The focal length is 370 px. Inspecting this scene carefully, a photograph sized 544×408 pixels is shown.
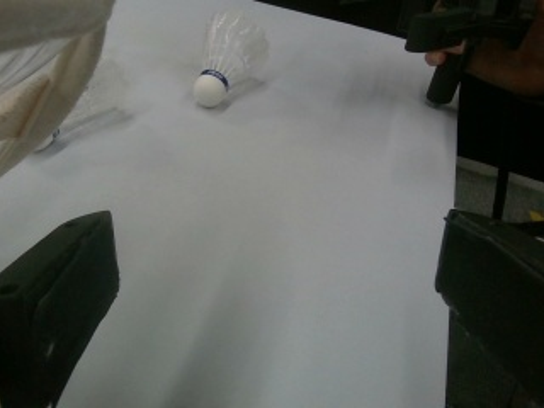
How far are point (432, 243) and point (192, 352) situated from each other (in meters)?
0.159

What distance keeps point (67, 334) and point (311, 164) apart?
22.1 centimetres

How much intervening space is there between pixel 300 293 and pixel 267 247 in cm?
3.2

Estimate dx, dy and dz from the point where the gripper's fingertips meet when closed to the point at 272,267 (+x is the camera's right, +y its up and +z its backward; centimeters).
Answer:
(0.1, -2.6, -8.4)

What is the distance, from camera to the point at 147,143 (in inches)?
10.01

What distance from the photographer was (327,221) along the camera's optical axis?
23.1cm

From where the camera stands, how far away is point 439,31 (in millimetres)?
244

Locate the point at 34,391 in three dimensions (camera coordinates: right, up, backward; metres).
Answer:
(-0.040, -0.032, -0.059)

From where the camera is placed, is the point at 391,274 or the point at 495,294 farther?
the point at 391,274

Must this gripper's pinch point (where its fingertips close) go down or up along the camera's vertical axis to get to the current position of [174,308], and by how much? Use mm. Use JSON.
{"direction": "down", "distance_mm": 41}

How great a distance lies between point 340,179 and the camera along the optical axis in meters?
0.264

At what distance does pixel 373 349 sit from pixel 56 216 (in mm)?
177

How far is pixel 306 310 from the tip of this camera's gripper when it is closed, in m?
0.085

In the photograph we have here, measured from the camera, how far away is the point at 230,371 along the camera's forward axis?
0.155 meters

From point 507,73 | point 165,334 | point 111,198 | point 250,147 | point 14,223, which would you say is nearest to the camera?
point 165,334

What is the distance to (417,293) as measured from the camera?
0.205m

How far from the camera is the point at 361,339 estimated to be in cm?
17.9

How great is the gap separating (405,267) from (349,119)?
15.5cm

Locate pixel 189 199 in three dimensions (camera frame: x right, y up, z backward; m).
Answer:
(-0.051, 0.003, -0.222)

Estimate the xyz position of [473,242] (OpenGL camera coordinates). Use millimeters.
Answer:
(40, -8, -77)

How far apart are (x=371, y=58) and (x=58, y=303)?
1.462 feet

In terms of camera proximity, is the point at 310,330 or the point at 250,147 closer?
the point at 310,330

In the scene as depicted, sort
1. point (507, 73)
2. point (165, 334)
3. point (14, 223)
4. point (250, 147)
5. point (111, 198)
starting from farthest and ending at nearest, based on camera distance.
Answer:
point (507, 73) > point (250, 147) > point (111, 198) > point (14, 223) > point (165, 334)

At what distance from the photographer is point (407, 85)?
40.0cm

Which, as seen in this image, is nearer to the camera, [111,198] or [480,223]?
[480,223]

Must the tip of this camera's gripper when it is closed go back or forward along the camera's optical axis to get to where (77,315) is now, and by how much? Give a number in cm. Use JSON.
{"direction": "back", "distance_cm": 4.2}

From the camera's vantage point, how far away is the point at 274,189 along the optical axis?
0.243 metres
